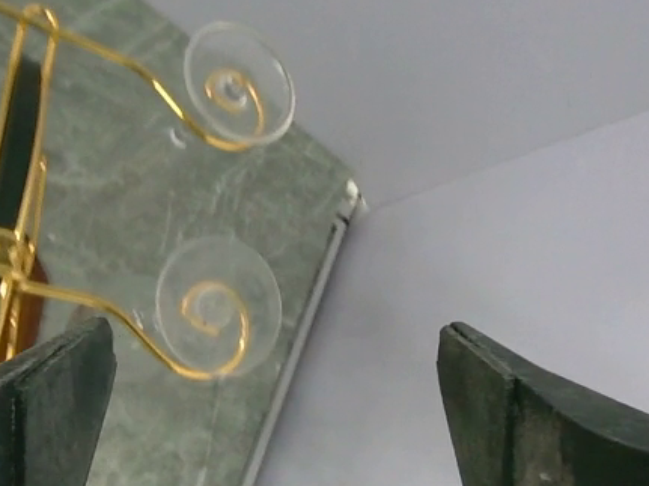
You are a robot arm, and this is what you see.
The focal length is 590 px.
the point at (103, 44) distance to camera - 57.5 cm
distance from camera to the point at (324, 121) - 68.1 cm
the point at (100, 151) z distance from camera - 55.2 cm
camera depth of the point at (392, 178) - 71.4 cm
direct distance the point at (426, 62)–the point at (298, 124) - 19.3 cm
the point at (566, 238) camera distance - 50.0 cm
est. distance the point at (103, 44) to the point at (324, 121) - 24.8 cm
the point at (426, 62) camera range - 56.2 cm
